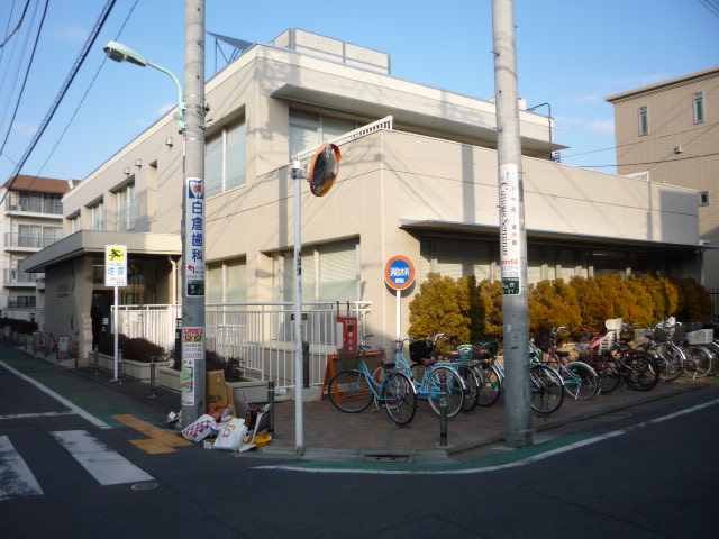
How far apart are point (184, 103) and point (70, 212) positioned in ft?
92.7

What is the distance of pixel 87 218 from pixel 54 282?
8.39 meters

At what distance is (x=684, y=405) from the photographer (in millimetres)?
9445

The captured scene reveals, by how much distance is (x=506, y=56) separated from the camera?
785 cm

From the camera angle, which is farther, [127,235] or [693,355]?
[127,235]

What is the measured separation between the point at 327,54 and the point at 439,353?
12373 millimetres

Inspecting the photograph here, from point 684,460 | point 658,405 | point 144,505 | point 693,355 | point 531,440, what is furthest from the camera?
point 693,355

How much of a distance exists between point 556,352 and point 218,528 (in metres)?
7.56

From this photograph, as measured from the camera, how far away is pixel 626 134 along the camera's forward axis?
30172 millimetres

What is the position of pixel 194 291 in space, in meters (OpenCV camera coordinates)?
(-2.59, 0.35, 8.75)

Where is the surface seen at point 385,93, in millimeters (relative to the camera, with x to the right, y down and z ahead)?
(820, -5460, 17250)

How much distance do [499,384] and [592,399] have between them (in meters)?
1.89

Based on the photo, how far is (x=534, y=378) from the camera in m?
9.15

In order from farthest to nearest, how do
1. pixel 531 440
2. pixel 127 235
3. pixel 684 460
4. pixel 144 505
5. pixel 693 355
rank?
pixel 127 235 > pixel 693 355 > pixel 531 440 > pixel 684 460 > pixel 144 505

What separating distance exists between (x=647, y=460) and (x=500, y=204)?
12.1 feet

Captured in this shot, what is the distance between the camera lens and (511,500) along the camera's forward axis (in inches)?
200

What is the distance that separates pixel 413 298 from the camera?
1152 centimetres

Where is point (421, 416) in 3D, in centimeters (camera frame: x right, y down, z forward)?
(104, 244, 924)

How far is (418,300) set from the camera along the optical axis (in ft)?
36.7

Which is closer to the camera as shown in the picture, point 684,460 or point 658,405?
point 684,460

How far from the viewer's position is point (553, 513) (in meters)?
4.71

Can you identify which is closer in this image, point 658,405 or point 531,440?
point 531,440

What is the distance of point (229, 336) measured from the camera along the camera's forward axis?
40.8 feet
